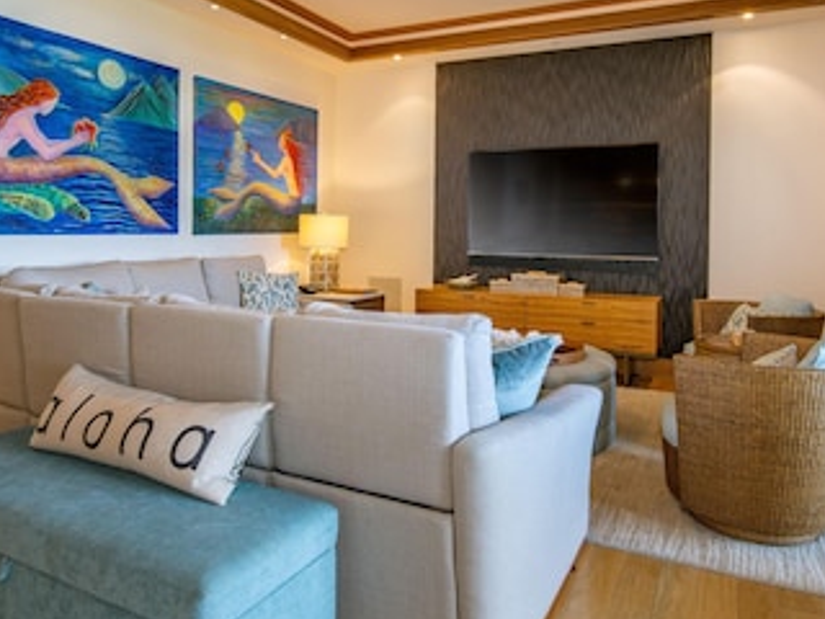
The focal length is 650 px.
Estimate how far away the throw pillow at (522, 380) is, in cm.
191.9
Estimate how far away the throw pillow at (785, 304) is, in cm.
393.9
